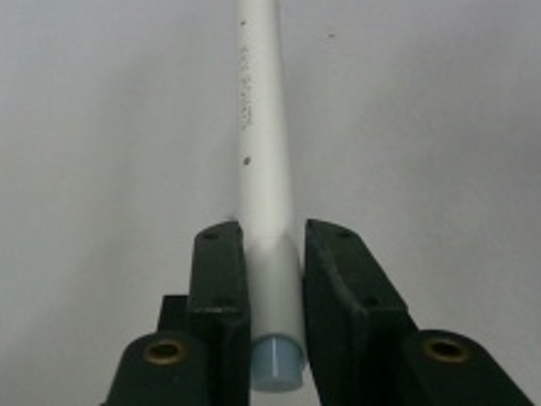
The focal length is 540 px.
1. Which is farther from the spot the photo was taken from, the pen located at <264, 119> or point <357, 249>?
pen located at <264, 119>
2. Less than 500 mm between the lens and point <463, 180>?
Yes.
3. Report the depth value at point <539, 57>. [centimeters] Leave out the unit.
29
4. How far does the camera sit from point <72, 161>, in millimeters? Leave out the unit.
191
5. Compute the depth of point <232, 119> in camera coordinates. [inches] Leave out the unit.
9
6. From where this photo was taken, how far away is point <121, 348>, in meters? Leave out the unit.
0.15
